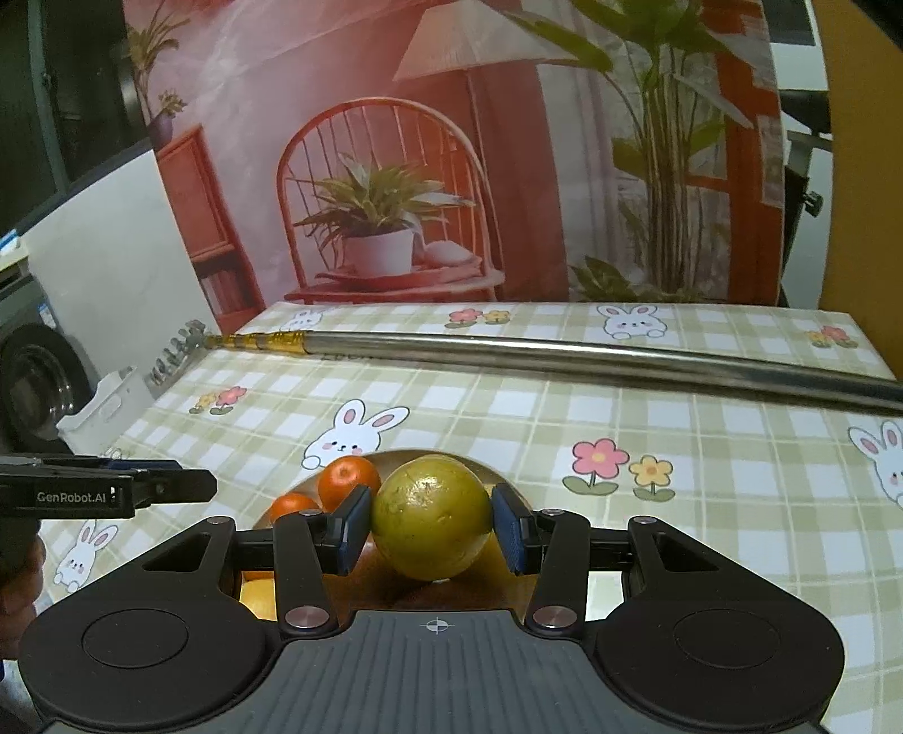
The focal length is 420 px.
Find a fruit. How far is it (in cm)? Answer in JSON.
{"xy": [430, 521], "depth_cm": 12.2}
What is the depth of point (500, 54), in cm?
47.7
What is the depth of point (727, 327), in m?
0.39
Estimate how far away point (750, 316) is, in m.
0.40
